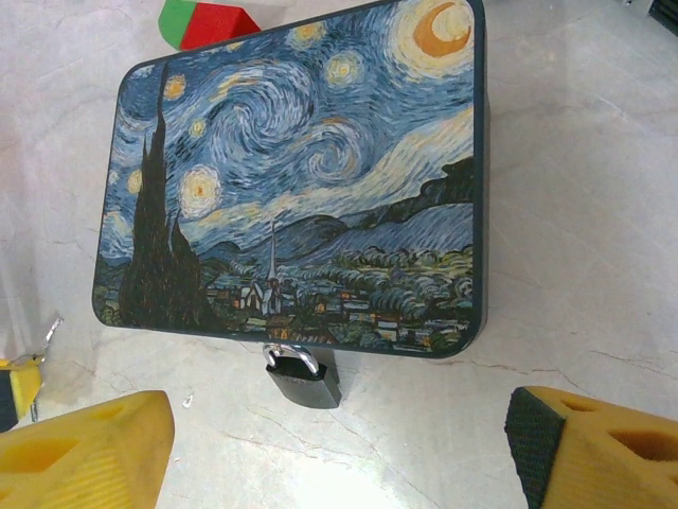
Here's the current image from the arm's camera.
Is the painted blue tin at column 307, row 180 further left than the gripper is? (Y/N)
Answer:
Y
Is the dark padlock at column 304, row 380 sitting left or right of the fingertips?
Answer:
Pretty sure it's left.
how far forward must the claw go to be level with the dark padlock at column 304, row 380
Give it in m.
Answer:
Estimated 0.081 metres.
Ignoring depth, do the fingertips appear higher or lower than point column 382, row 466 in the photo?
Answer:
The fingertips are higher in the photo.
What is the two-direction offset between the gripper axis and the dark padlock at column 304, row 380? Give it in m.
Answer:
It's 0.016 metres left and 0.065 metres down.
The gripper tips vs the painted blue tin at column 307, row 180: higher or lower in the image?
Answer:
In the image, the gripper tips appear lower than the painted blue tin at column 307, row 180.
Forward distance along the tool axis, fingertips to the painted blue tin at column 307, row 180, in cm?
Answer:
The painted blue tin at column 307, row 180: 8.4 centimetres.
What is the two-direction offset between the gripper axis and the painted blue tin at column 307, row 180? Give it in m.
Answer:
Move 0.012 metres left and 0.029 metres up.
